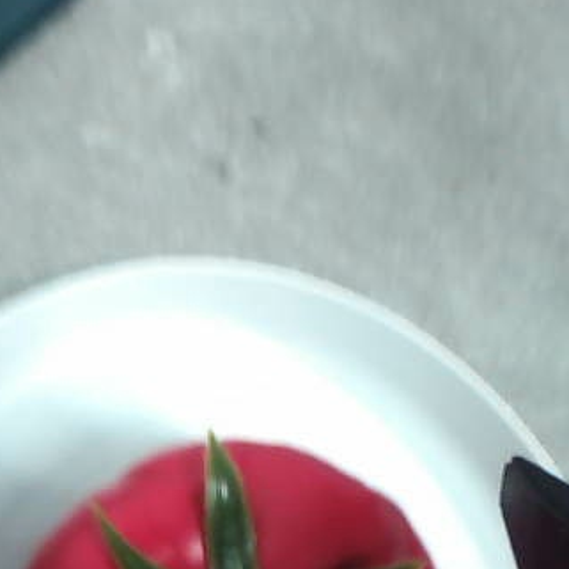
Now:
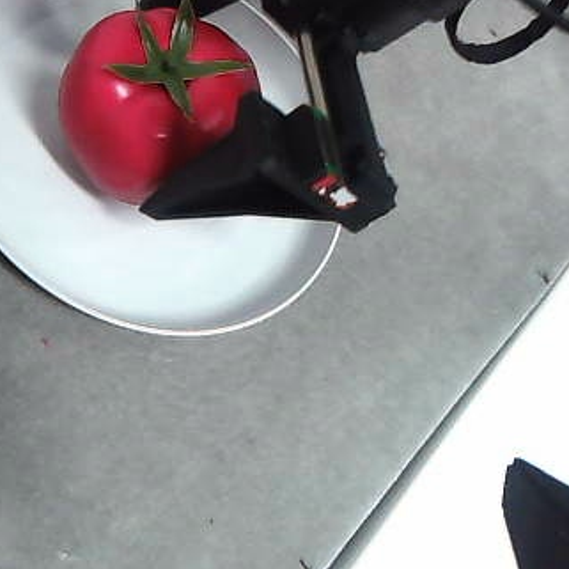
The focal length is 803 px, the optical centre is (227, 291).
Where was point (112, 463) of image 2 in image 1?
out of view
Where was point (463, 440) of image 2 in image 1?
out of view
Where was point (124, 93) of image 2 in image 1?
out of view
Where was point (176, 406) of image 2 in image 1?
out of view
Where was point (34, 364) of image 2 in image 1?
out of view
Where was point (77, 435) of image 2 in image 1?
out of view
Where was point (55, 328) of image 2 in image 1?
out of view
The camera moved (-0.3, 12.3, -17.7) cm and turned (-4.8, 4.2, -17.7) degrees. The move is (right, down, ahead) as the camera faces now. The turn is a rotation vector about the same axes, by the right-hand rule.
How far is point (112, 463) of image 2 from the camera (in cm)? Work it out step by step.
Match in image 1: out of view, so can't triangulate
Estimated depth ~ 31.3 cm
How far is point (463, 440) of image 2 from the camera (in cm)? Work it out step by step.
Match in image 1: out of view, so can't triangulate
Estimated depth ~ 38.7 cm
